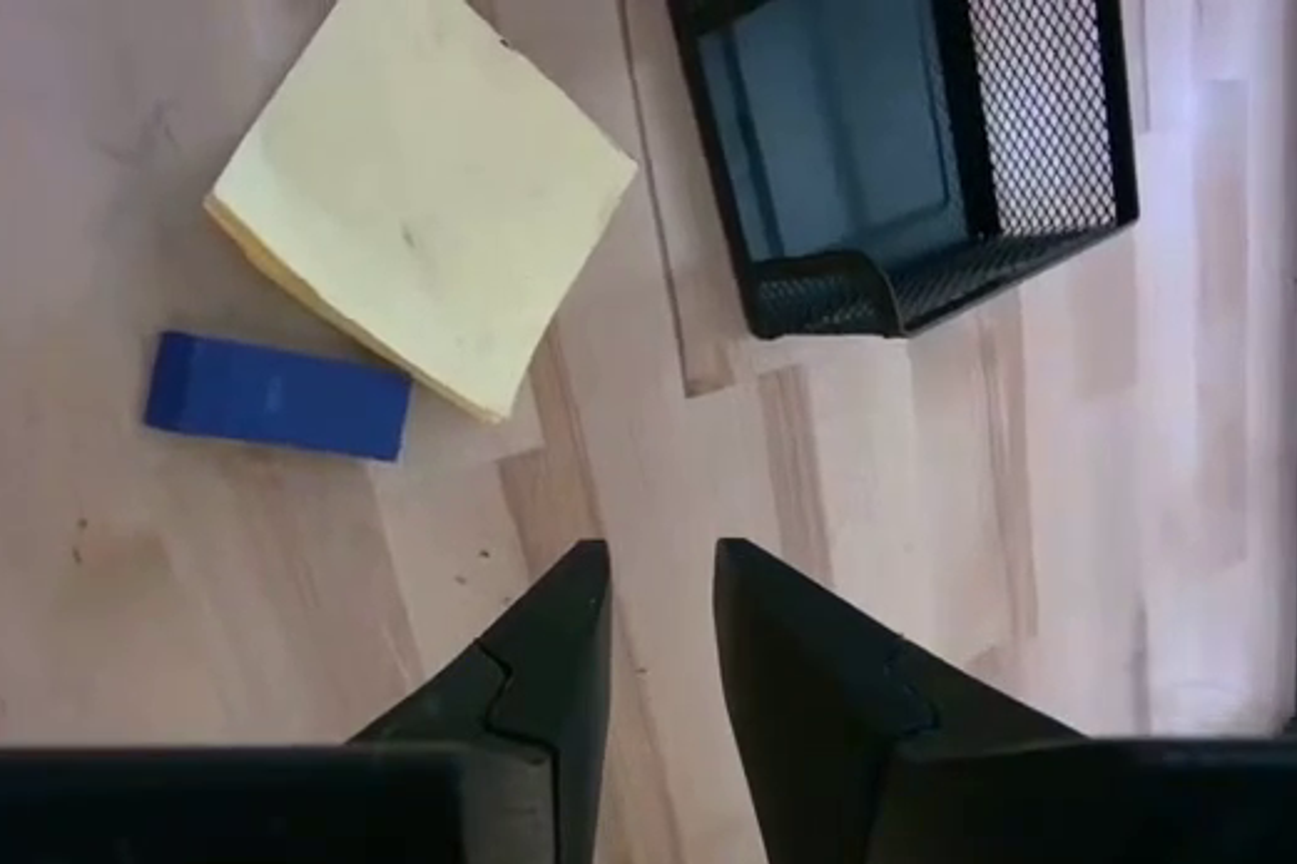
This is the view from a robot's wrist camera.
the small block at (277,397) longest dimension (millimeters): 50
gripper opening for the small block at (277,397) (millimeters): 19
range to the small block at (277,397) (millimeters): 165
